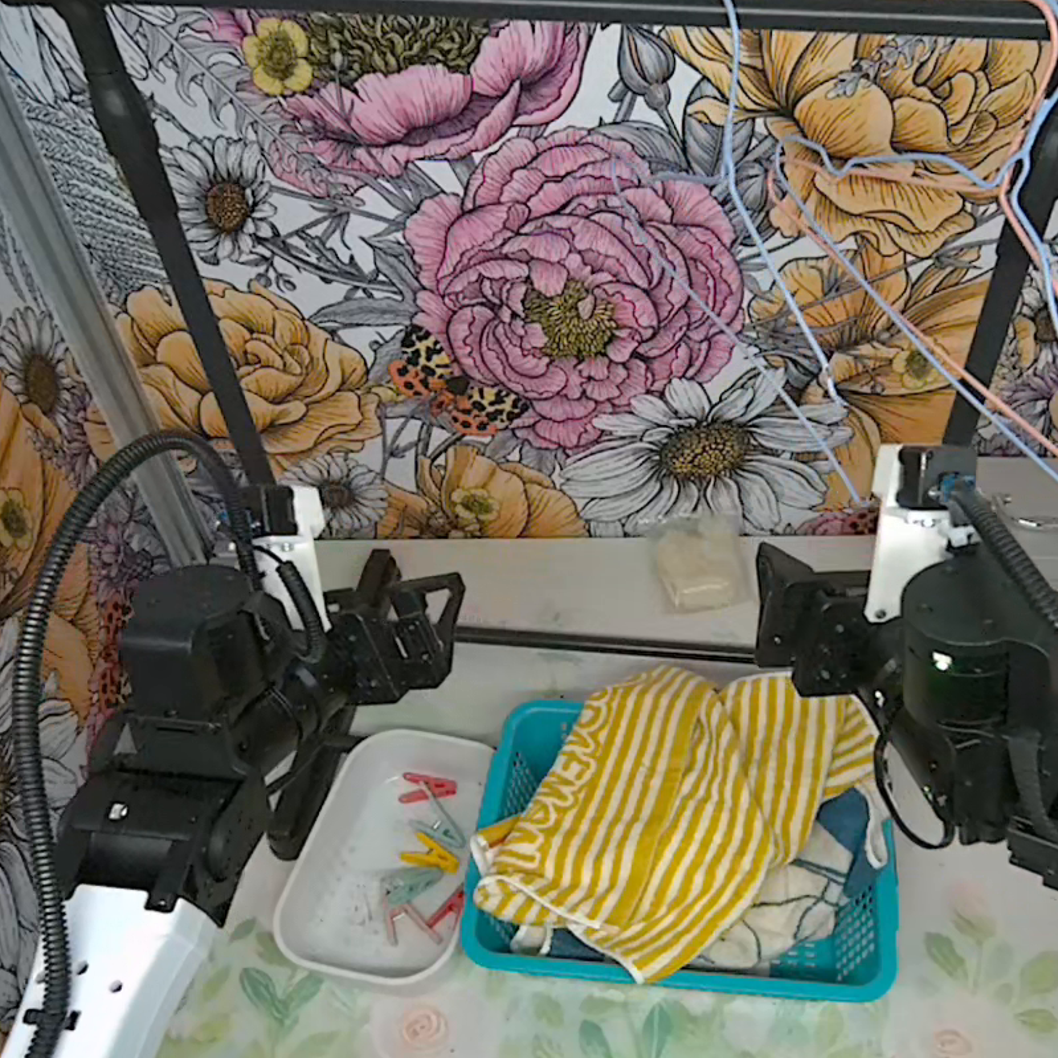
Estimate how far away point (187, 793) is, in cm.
49.2
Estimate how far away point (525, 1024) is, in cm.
87.6
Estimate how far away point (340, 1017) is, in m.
0.873
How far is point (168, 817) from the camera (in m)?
0.479
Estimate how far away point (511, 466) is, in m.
1.186
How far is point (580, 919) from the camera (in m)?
0.779
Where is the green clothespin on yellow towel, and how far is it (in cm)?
(397, 887), 92.7 cm
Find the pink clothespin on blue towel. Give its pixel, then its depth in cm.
(408, 909), 92.1 cm
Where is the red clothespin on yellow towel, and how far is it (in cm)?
(444, 918), 91.9 cm
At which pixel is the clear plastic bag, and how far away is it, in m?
(698, 558), 1.230 m
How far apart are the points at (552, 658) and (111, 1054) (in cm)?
73.0
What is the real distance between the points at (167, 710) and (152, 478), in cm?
77.3
